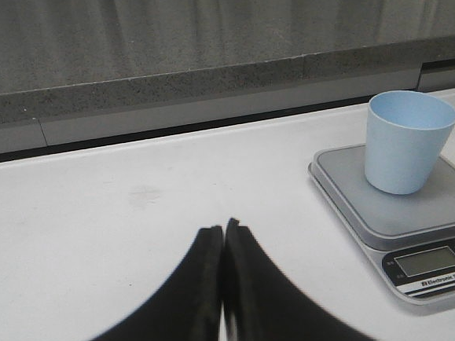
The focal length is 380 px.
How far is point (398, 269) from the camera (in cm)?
33.6
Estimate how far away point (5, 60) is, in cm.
58.5
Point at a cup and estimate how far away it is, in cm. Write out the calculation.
Position in the image: (390, 166)
Edges: (405, 194), (414, 92)
Size in pixels = √((414 - 405)² + (194 - 92)²) = 102 px
True size ≈ 10.2 cm
Depth = focal length × true size / size in pixels = 380 × 10.2 / 102 = 38.0 cm
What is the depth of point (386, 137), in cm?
35.5
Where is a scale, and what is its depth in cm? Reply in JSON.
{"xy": [415, 236], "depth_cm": 35.0}
